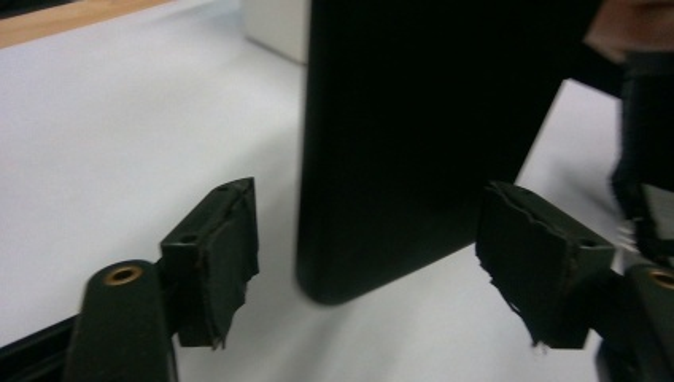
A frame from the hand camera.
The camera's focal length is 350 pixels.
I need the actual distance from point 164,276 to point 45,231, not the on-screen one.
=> Around 6.8 inches
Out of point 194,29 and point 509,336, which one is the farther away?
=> Point 194,29
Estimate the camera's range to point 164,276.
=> Around 2.7 inches
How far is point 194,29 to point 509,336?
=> Around 15.4 inches
